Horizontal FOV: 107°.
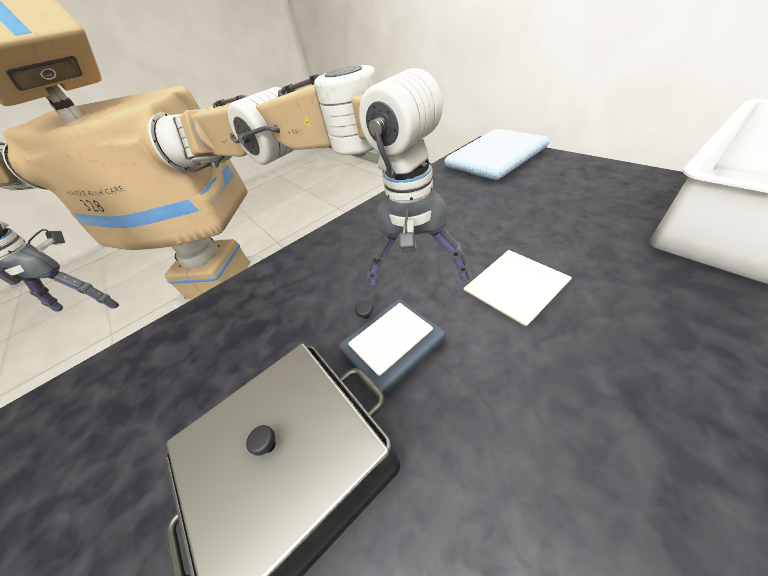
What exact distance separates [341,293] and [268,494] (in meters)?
0.40

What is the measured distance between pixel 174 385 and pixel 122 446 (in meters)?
0.11

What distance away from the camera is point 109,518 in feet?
1.34

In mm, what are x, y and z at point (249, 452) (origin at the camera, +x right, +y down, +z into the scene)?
(-158, 193, 335)

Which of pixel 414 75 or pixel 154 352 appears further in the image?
pixel 154 352

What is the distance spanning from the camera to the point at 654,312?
0.49m

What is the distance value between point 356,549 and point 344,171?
3.11 metres

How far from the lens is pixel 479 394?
1.463 feet

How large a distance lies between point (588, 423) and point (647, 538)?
4.71 inches

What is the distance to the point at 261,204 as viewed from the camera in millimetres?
2785

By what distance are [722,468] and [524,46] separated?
75.22 inches

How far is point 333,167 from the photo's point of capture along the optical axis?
10.290ft

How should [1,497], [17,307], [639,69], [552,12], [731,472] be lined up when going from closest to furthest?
[731,472] → [1,497] → [639,69] → [552,12] → [17,307]

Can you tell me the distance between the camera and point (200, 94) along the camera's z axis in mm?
2610

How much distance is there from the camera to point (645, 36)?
1.17 meters

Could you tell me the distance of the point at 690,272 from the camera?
1.771ft

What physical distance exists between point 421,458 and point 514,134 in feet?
3.50

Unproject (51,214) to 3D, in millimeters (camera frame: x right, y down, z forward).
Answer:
(-2749, -608, 2368)

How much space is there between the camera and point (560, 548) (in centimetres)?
31.7

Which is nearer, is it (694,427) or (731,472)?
(731,472)

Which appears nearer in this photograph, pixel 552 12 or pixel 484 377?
pixel 484 377

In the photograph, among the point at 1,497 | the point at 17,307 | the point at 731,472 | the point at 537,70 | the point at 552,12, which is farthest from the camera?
the point at 17,307

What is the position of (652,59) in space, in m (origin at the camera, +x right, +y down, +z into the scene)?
(1.118, -0.952, 1.193)
